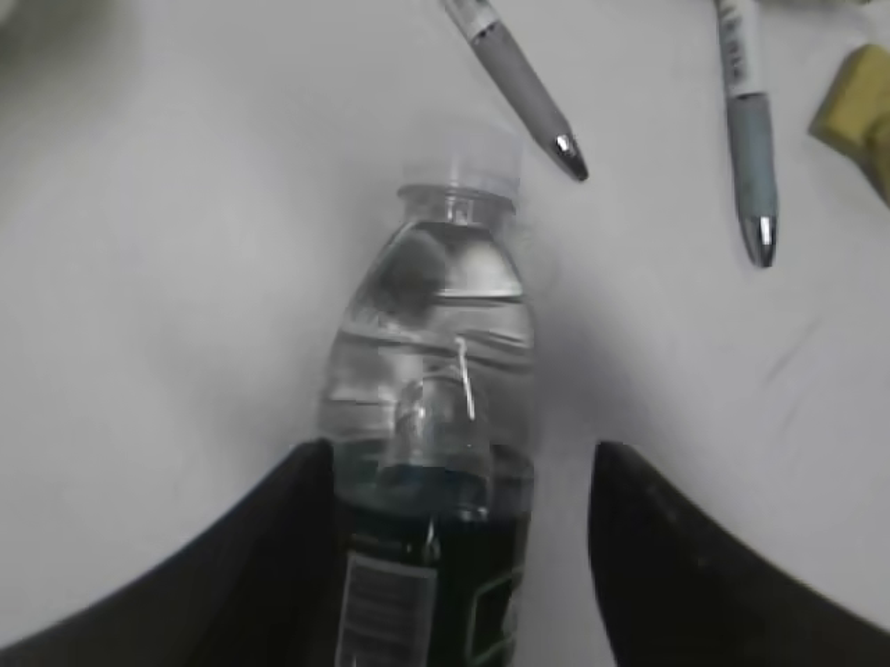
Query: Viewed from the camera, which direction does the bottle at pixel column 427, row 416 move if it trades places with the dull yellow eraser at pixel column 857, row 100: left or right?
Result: right
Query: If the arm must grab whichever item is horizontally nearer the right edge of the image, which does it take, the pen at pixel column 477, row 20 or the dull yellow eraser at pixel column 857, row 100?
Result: the dull yellow eraser
